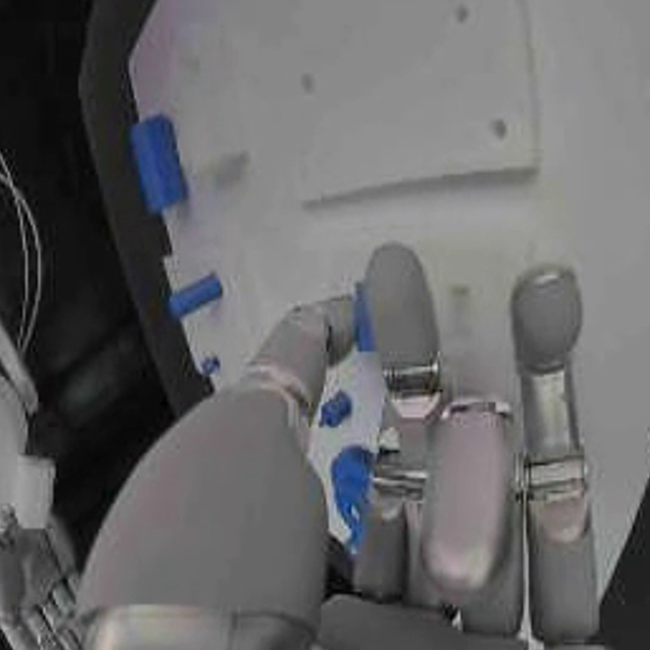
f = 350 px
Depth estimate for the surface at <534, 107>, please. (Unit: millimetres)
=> roughly 88 millimetres
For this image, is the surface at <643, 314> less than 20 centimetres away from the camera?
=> yes
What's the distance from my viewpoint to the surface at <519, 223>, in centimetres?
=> roughly 10.1 centimetres
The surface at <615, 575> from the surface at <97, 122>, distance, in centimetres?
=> roughly 66.5 centimetres
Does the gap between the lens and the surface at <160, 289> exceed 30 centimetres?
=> yes
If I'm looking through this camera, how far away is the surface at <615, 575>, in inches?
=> roughly 3.9 inches
